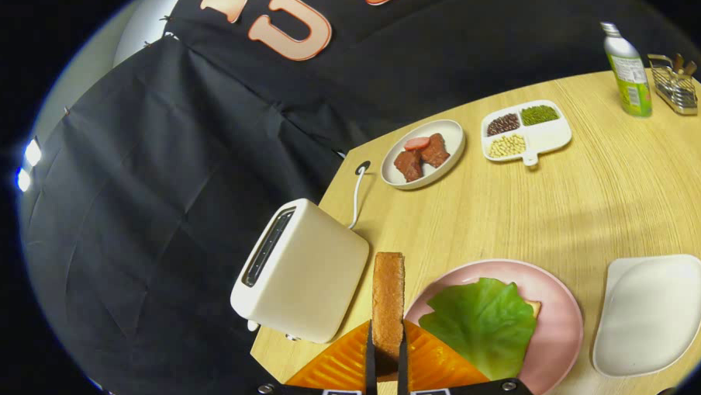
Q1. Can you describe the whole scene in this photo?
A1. A gripper with orange fingers holds a brown slice that looks like toast, next to a white toaster. Several dishes sit nearby, including one with a green leaf on it, one with brown pieces of food and a divided one with small beans or grains. A bottle and a small metal basket stand toward the back, and dark fabric hangs behind everything.

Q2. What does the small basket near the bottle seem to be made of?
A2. Metal wire

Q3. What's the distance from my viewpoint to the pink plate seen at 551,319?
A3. 15.3 cm

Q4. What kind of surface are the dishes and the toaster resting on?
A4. A light wood-grain tabletop

